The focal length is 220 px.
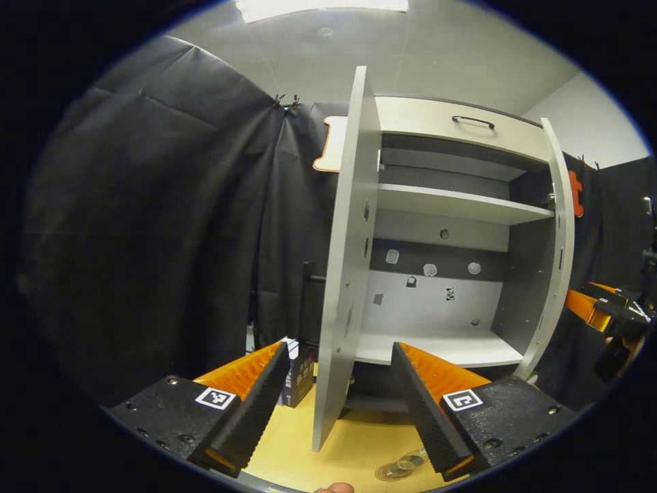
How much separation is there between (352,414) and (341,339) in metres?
0.53

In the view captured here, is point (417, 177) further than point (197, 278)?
Yes

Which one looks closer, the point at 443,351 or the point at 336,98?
the point at 443,351

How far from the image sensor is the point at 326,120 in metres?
0.79

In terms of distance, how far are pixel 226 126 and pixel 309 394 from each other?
1.10 metres

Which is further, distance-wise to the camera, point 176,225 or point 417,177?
point 417,177

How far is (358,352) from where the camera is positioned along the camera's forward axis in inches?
17.51

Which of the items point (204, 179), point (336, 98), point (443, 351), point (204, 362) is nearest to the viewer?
point (443, 351)

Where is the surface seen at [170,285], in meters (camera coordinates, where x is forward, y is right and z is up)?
(0.469, -0.429, -0.117)

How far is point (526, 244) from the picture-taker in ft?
1.44

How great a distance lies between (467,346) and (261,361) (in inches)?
22.74

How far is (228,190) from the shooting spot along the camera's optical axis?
63.0cm

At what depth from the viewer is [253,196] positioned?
2.513ft

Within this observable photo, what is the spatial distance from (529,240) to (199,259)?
962 millimetres

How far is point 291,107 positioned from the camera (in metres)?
0.86

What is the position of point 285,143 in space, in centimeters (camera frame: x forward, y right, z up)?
(84.1, -19.5, 50.5)

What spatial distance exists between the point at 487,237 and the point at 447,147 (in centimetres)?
36.4

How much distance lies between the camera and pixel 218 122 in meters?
0.50

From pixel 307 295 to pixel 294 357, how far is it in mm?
427

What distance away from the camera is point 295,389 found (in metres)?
0.56

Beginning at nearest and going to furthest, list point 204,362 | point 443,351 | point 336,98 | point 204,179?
1. point 443,351
2. point 204,179
3. point 204,362
4. point 336,98

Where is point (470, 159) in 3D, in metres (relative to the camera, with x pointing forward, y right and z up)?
(0.476, 0.393, 0.281)

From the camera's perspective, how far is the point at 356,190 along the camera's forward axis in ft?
0.73
